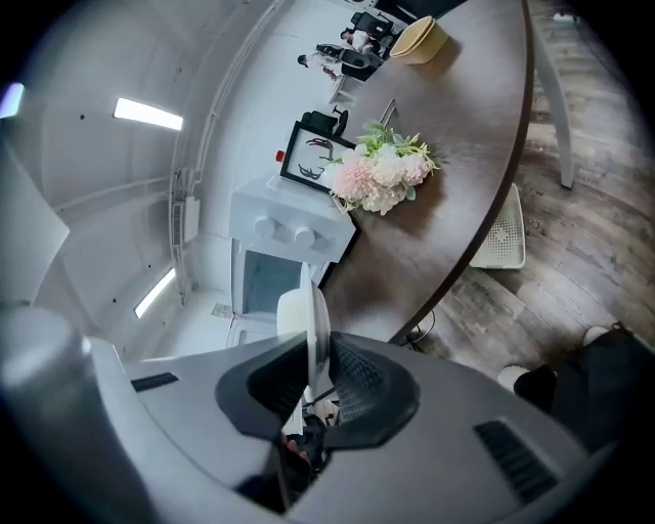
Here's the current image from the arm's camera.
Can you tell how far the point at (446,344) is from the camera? 662 mm
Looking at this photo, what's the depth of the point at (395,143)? 202 mm
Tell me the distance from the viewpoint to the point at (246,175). 2845 mm
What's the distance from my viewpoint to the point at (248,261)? 368 mm
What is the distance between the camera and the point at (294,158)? 367 mm
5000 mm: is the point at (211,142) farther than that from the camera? no
